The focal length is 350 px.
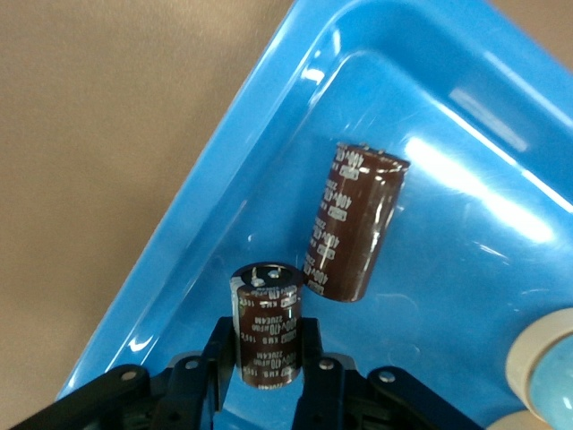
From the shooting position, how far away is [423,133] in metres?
0.150

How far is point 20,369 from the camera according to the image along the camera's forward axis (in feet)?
0.621

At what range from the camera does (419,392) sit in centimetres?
10.2

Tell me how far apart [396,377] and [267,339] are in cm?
5.1

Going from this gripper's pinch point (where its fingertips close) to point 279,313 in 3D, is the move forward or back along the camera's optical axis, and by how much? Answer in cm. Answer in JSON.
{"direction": "back", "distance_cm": 2.9}

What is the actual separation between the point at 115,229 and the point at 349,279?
113 mm

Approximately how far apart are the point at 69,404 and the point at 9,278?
4.48 inches

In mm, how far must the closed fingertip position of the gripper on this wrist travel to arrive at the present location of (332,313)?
37

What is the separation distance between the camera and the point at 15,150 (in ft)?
0.510

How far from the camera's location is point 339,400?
0.303 ft

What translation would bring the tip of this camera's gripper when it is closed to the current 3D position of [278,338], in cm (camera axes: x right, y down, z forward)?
(0.6, -1.5, -2.6)

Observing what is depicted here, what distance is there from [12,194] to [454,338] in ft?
0.751

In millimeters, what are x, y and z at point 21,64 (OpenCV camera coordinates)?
(-113, -65, 145)

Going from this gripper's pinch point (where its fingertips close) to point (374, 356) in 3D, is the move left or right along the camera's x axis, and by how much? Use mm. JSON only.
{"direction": "right", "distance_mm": 56}

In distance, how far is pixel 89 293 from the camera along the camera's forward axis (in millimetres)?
176

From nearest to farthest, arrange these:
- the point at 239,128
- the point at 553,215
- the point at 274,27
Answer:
the point at 239,128 < the point at 274,27 < the point at 553,215

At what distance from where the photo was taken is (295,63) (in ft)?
0.374

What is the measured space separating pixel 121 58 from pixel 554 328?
23.6cm

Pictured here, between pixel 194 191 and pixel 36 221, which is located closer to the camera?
pixel 194 191

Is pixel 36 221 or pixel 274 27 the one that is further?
pixel 36 221

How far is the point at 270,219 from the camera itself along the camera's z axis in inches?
6.33

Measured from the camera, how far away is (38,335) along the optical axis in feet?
0.601

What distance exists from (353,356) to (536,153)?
0.128 m

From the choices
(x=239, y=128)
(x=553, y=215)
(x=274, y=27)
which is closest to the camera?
(x=239, y=128)

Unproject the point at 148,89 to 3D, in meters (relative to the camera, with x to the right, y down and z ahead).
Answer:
(-0.061, -0.056, 0.148)

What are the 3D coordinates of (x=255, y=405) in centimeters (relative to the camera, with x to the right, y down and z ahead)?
(-1.9, 10.5, 19.3)

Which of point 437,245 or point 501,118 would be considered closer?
point 501,118
